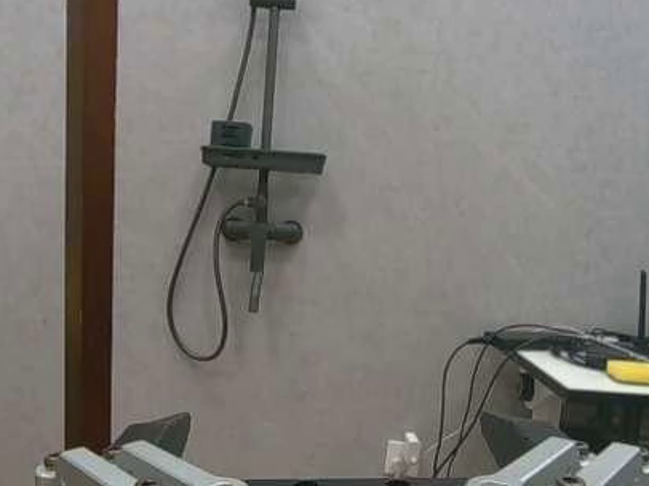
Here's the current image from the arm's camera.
(1) Depth-wise, how much farther is the point at 21,325 than the point at 587,394, in feet? Number only.
Solution: 1.7
(2) what's the real distance the point at 147,109 to the point at 123,195
Measure in feet. Number only.
Solution: 0.7
(3) Depth estimate for the point at 147,109, please. Measure in feet. Number only.
Solution: 5.0
(4) What's the depth of the point at 123,195 in this frame, in feet? Number only.
Solution: 4.9
(5) how far away is the point at 21,325 from the point at 285,451
Measure in feet. Number only.
Solution: 2.4
(6) the point at 285,451 further than 7 feet from cam
Solution: No
(7) Give the 3D distance separating the point at 587,394 and the point at 637,48. Measure in feet. Number only.
Solution: 3.0
